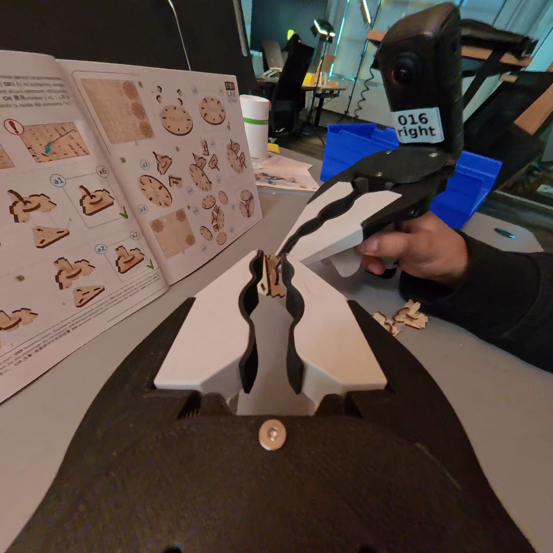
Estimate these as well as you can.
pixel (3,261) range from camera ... 14 cm
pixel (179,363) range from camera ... 7 cm
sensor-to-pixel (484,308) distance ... 23 cm
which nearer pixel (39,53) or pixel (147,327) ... pixel (39,53)
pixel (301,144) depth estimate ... 332 cm
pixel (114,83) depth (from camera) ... 16 cm
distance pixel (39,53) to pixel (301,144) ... 367 cm
